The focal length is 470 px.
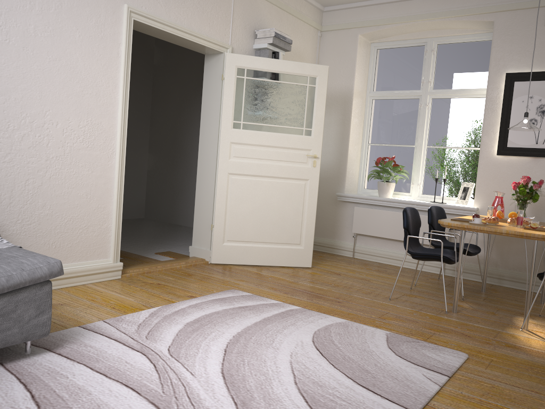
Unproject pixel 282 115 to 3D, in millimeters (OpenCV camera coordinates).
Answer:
(-89, -938, 4934)

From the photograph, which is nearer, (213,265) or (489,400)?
(489,400)

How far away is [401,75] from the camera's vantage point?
6.08m

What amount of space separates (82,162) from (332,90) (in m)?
3.52

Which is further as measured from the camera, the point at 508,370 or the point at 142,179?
the point at 142,179

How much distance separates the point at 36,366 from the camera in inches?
89.0

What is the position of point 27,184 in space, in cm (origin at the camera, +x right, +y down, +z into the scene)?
(-187, -15, 334)

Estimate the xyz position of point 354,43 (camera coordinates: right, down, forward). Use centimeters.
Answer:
(81, -205, 600)

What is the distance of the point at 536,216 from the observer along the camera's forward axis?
486 centimetres

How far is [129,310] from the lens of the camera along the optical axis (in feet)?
10.6

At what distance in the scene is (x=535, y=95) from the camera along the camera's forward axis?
4820mm

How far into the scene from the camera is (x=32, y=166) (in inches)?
132

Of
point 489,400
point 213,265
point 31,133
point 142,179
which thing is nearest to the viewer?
point 489,400

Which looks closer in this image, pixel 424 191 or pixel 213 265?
pixel 213 265

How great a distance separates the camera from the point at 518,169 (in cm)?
495

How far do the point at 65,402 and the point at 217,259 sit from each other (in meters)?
2.98

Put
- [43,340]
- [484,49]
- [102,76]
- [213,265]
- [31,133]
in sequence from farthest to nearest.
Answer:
[484,49]
[213,265]
[102,76]
[31,133]
[43,340]

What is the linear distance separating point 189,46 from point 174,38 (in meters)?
0.25

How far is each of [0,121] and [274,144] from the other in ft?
8.23

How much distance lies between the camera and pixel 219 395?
2.13m

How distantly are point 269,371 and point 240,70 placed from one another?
130 inches

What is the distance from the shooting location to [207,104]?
4.95 metres

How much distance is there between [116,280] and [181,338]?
4.85 ft
